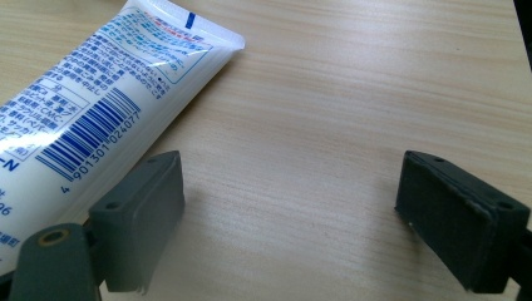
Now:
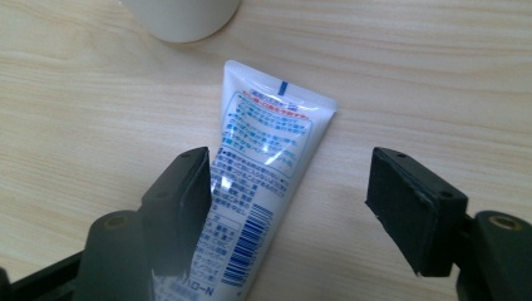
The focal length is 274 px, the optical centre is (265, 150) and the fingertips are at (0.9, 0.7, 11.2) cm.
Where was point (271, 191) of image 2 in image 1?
[142, 83]
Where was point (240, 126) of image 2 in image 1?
[125, 25]
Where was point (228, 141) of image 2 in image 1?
[104, 29]
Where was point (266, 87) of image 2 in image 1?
[173, 17]
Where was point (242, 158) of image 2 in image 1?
[115, 46]
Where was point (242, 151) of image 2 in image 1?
[118, 41]
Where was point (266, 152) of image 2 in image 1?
[149, 52]
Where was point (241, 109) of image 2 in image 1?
[134, 18]
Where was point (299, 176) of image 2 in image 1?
[189, 95]
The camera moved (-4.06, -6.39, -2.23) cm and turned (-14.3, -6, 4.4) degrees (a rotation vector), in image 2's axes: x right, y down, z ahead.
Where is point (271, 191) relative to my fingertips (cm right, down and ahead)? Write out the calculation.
Same point in image 1: (142, 83)
Lens distortion: small
With the camera's turn undone = (142, 83) rotated by (14.3, 6, -4.4) degrees = (158, 18)
Parallax in y = 18 - 191 = -173 px
Pixels from centre = 18 - 150 = -132 px
Depth = (focal length × move down - pixels from centre × move ahead) / parallax = (274 × (-6.39) - (-132) × (-2.23)) / (-173) = (-1750.86 - 294.36) / (-173) = -2045.22 / (-173) = 11.8 cm
Right of the camera = (x - centre x) × depth / focal length = (271 - 265) × 11.8 / 274 = 0.3 cm
Down from the camera = (y - centre y) × depth / focal length = (191 - 150) × 11.8 / 274 = 1.8 cm
From the fingertips = (right, down, depth) - fingertips = (0.3, 1.8, 11.8) - (0.9, 0.7, 11.2) = (-0.6, 1.1, 0.6) cm
Between the fingers? maybe
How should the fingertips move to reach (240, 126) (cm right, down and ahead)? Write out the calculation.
Same point in image 1: (125, 25)
Lens distortion: small
With the camera's turn undone = (125, 25) rotated by (14.3, 6, -4.4) degrees = (129, -48)
Parallax in y = -48 - 126 = -174 px
Pixels from centre = -48 - 150 = -198 px
Depth = (focal length × move down - pixels from centre × move ahead) / parallax = (274 × (-6.39) - (-198) × (-2.23)) / (-174) = (-1750.86 - 441.54) / (-174) = -2192.4 / (-174) = 12.6 cm
Right of the camera = (x - centre x) × depth / focal length = (240 - 265) × 12.6 / 274 = -1.1 cm
Down from the camera = (y - centre y) × depth / focal length = (126 - 150) × 12.6 / 274 = -1.1 cm
From the fingertips = (right, down, depth) - fingertips = (-1.1, -1.1, 12.6) - (0.9, 0.7, 11.2) = (-2.0, -1.8, 1.4) cm
Between the fingers? no
